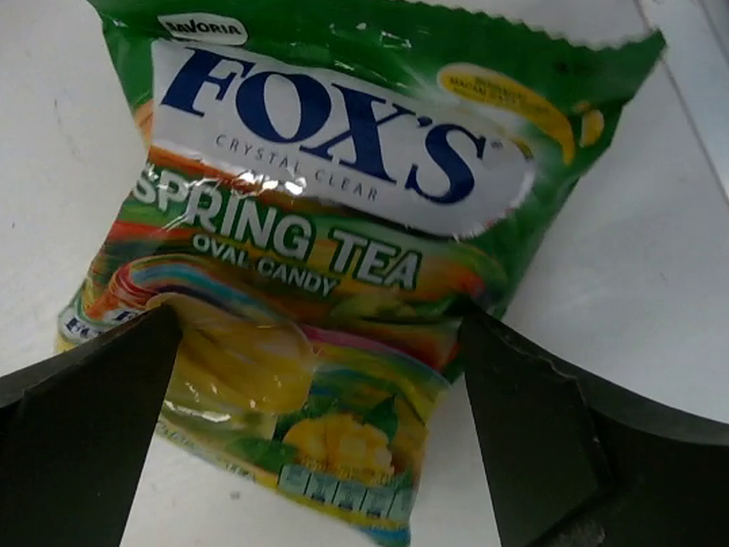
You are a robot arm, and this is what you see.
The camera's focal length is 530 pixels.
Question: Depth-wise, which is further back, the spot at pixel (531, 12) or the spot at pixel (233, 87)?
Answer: the spot at pixel (531, 12)

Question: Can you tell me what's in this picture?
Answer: A shiny, mostly green bag of Fox's Spring Tea oval candy lies on a pale surface, with two dark gripper fingers reaching in from the bottom corners.

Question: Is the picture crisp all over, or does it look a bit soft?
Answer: It looks a bit soft and grainy, with the small print hard to read.

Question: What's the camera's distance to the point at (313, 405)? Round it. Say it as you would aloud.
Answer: fourteen centimetres

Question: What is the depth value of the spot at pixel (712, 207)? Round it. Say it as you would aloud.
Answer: fifteen centimetres

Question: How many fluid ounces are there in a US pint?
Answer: There are 16 US fluid ounces in a US pint.

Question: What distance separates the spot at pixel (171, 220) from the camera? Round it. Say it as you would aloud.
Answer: twelve centimetres

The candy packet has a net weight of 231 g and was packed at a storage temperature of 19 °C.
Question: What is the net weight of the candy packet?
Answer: The candy packet has a net weight of 231 g.

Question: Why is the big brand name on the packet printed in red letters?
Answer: It's actually printed in dark blue letters.

